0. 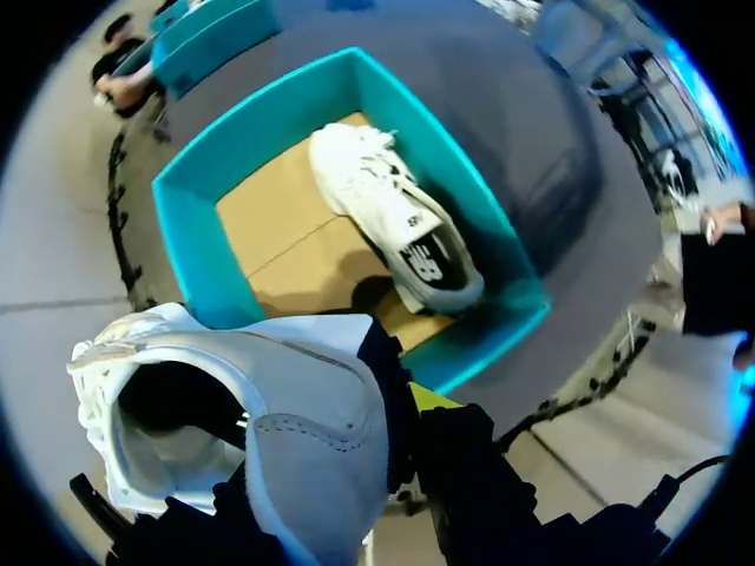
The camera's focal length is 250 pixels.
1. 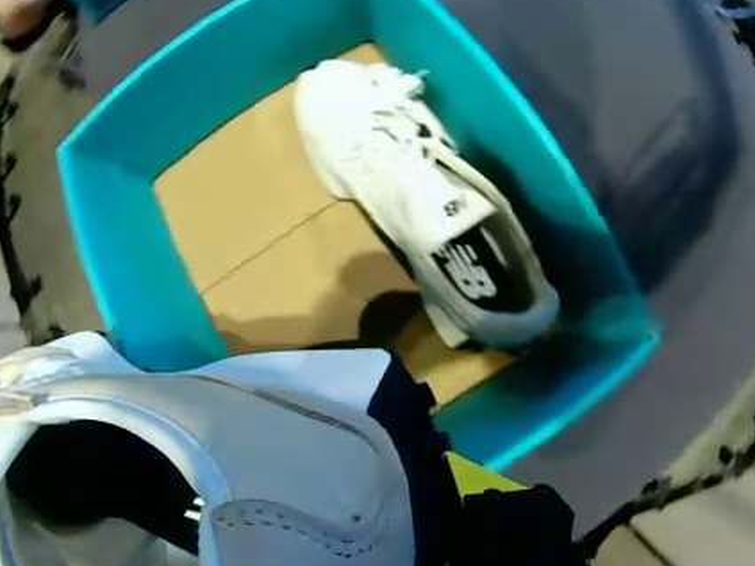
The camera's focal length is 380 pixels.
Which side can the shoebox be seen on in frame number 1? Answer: Left
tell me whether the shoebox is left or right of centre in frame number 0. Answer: Left
